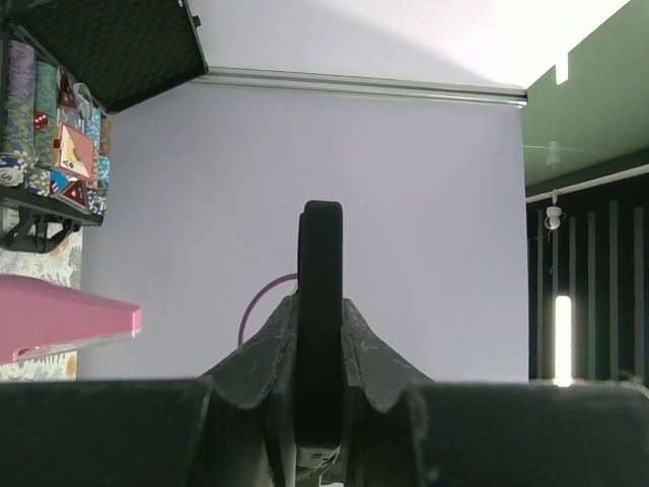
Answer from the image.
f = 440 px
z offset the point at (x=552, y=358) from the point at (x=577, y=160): 18.9 inches
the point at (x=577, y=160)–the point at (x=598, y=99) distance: 27.0 inches
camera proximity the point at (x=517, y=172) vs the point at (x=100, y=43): The point at (x=100, y=43)
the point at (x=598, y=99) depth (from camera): 61.3 inches
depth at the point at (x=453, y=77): 37.1 inches
